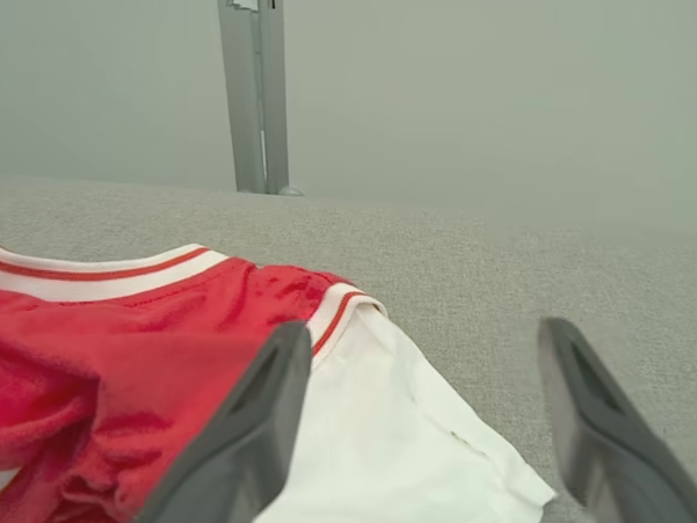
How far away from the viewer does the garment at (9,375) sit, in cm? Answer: 19.9
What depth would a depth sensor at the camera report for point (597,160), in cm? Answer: 75.3
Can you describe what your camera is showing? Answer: A red and white garment with striped trim lies on a grey textured surface between two dark gripper fingers, with a pale wall and a metal post behind.
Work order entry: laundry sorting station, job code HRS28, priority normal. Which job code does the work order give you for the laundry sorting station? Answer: The job code is HRS28.
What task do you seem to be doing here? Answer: Handling or folding a garment
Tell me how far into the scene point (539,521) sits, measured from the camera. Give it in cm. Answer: 21.5
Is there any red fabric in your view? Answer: Yes, there is.
